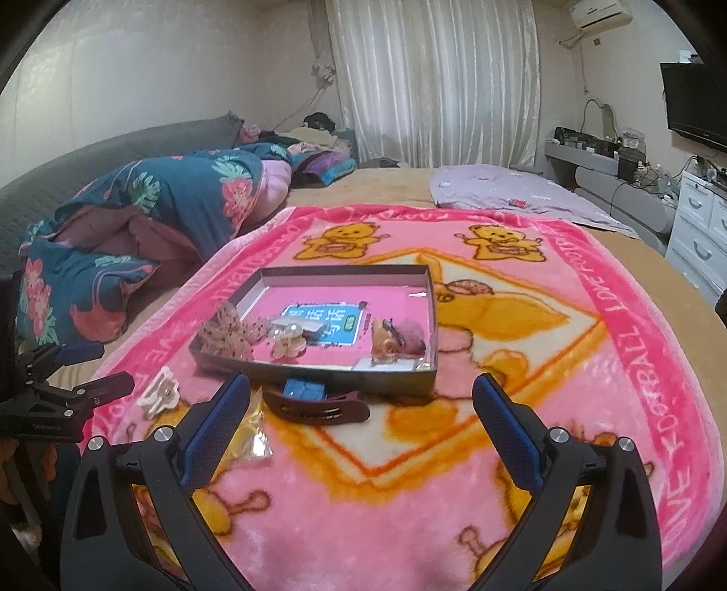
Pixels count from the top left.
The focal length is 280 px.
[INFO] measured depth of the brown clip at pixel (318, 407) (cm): 24.3
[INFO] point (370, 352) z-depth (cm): 33.1
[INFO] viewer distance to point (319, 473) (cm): 20.4
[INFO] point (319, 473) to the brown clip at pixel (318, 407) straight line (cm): 6.3
